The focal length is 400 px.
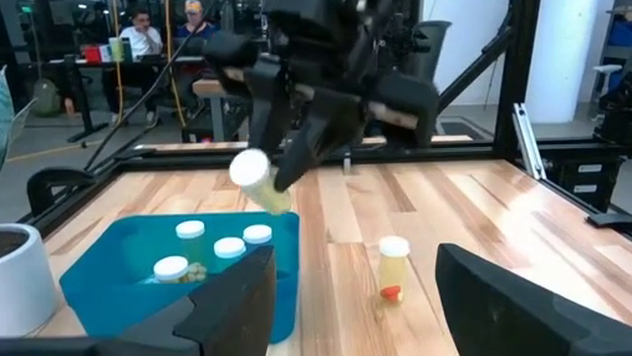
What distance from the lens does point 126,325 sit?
1.027ft

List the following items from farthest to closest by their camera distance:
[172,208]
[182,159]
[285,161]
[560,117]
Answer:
[560,117] → [182,159] → [172,208] → [285,161]

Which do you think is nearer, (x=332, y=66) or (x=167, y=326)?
(x=167, y=326)

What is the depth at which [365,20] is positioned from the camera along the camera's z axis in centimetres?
28.4

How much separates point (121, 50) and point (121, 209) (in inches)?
126.69

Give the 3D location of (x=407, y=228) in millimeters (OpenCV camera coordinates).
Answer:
(119, 66, 520)

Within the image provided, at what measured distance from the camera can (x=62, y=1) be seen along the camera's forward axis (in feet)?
11.346

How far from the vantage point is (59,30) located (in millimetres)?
3525

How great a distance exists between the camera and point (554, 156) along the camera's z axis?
73.4cm

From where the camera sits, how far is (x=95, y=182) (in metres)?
0.655

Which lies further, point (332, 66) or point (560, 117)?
point (560, 117)

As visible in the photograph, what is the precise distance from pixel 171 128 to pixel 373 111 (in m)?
3.205

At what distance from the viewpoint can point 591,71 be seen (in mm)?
3592

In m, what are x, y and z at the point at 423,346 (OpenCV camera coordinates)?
(0.088, 0.138, 0.323)

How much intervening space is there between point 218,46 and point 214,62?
1.3cm

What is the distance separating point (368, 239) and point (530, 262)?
18.2 centimetres

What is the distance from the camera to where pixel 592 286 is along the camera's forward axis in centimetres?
38.9

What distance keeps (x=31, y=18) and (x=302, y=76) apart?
13.699 feet

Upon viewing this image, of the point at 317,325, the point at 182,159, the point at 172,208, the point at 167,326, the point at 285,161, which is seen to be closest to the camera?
the point at 167,326

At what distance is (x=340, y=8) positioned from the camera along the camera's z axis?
25.1 cm

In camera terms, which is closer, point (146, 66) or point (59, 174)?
point (59, 174)

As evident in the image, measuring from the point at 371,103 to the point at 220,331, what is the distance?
0.761 feet

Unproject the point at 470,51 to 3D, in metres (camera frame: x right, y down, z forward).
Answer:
(1.411, -1.150, 3.668)
